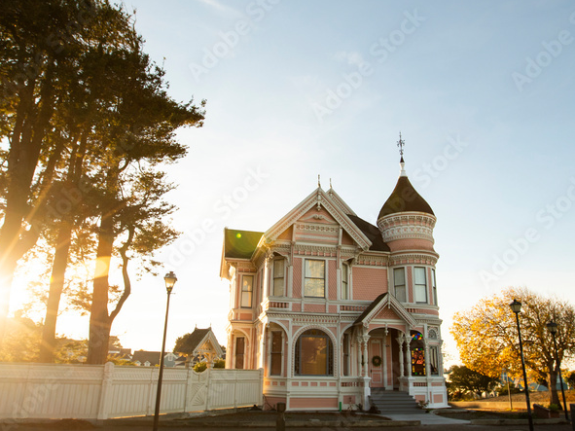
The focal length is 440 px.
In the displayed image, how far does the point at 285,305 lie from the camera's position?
23551 millimetres

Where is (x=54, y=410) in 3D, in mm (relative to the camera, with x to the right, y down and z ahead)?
(-7559, 6373, 14588)

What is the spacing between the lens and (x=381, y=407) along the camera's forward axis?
22.1 m

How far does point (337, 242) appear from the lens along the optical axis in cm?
2479

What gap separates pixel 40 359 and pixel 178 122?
458 inches

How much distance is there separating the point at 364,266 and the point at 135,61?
1634 centimetres

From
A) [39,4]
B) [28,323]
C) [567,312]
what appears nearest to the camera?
[39,4]

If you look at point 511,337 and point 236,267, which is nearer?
point 236,267

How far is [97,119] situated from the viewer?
18.6 m

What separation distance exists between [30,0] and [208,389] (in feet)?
56.3

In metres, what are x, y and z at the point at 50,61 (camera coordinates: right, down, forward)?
(-9.52, -6.17, 18.18)

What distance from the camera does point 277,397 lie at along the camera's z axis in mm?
22665

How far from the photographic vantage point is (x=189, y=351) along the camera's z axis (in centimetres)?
6767

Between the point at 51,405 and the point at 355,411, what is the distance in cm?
1423

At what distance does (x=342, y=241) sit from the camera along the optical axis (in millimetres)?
25231

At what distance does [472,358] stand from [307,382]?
18.1m

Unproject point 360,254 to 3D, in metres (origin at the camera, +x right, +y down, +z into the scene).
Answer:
(4.41, 2.35, 26.15)

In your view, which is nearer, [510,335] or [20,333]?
[20,333]

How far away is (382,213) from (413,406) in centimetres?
1142

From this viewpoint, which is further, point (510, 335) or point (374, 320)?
point (510, 335)

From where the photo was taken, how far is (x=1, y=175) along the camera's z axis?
58.2 ft

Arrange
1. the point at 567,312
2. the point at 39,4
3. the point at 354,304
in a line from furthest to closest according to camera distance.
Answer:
the point at 567,312
the point at 354,304
the point at 39,4

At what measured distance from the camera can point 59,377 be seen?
48.6 ft
